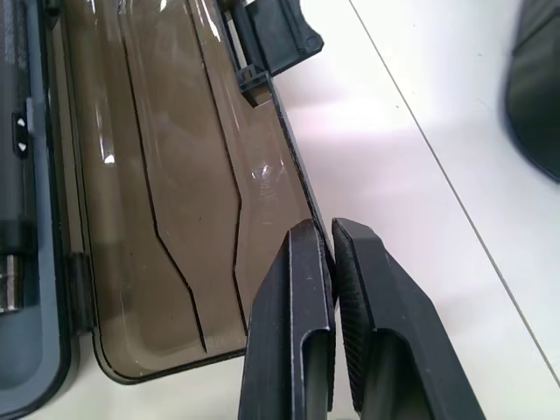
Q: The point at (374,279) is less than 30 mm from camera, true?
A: No
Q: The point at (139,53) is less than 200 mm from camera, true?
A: Yes
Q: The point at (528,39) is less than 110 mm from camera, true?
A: No
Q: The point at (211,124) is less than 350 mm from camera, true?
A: Yes
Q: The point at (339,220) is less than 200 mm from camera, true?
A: Yes
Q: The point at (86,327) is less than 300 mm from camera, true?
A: Yes
